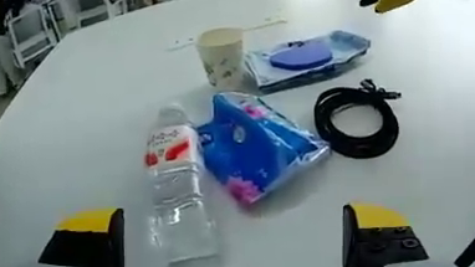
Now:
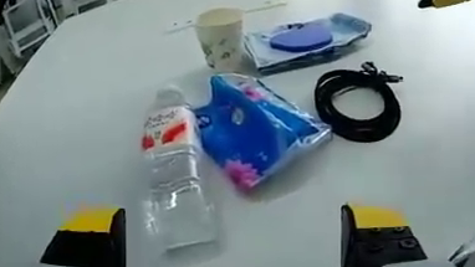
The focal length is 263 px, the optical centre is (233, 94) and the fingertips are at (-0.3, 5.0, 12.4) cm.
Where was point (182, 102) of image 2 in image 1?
[185, 120]
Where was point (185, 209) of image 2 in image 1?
[188, 224]
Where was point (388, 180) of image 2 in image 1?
[386, 195]
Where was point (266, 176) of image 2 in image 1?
[267, 193]
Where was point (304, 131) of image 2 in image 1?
[303, 148]
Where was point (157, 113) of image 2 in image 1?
[160, 131]
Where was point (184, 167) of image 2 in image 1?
[187, 183]
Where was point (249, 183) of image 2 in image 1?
[250, 199]
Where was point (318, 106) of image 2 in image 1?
[318, 123]
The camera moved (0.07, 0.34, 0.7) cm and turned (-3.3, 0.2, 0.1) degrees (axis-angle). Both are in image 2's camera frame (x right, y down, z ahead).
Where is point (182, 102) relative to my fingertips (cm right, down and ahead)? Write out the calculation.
Match in image 1: (185, 120)
Lens distortion: small
With the camera's turn undone = (185, 120) rotated by (3.3, -0.2, -0.1) degrees = (184, 105)
Shift in y = 105 − 102 = 3 px, too small to triangulate
Estimated depth ≈ 26.5 cm
Right of the camera = (x − centre x) × depth / focal length = (182 − 233) × 26.5 / 263 = -5.1 cm
Down from the camera = (y − centre y) × depth / focal length = (102 − 94) × 26.5 / 263 = 0.8 cm
Offset = (right, down, depth) − fingertips = (-5.1, 0.8, 26.5) − (-0.3, 5.0, 12.4) = (-4.8, -4.2, 14.1) cm
If I closed now, would that point be between the fingertips? no
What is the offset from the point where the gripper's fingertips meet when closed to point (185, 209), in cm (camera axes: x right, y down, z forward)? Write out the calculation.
Match in image 1: (188, 224)
Lens distortion: too large to triangulate
Estimated depth ≈ 18.3 cm
Right of the camera ≈ -3.6 cm
Down from the camera ≈ 8.7 cm
Offset = (right, down, depth) − fingertips = (-3.6, 8.7, 18.3) − (-0.3, 5.0, 12.4) = (-3.3, 3.7, 5.9) cm
If I closed now, would that point be between the fingertips? no
